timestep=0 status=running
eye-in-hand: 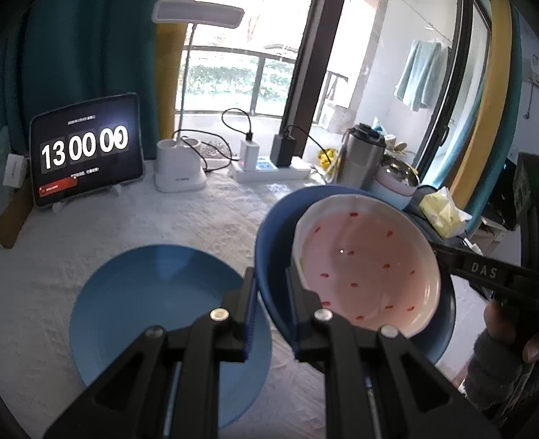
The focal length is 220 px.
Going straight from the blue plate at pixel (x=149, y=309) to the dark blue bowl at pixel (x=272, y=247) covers sixteen centimetres.
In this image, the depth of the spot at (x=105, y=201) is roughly thirty centimetres.
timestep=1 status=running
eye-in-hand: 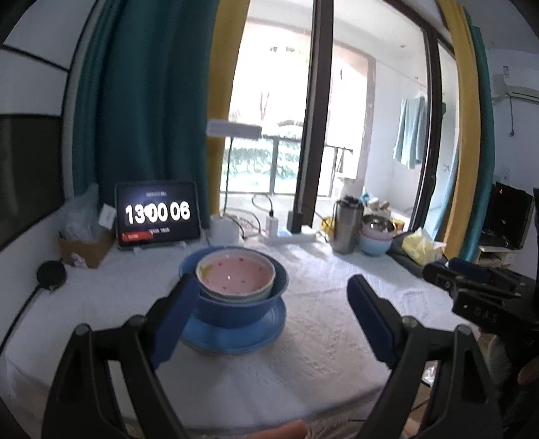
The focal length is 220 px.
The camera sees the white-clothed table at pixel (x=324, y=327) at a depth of thirty-five centimetres.
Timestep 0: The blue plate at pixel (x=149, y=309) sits nineteen centimetres from the camera.
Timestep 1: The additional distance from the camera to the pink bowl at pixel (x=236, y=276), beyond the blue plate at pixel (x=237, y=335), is six centimetres.
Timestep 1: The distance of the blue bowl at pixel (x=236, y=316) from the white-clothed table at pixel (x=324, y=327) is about eighteen centimetres.
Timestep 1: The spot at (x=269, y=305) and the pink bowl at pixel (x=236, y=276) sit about nine centimetres from each other.
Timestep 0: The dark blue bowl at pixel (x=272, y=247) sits fourteen centimetres from the camera.
